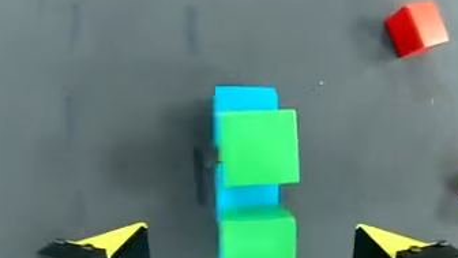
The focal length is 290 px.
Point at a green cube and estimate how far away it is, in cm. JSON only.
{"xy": [256, 138], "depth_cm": 11.1}
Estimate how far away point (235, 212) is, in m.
0.12
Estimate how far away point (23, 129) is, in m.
0.15
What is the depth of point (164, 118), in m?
0.17
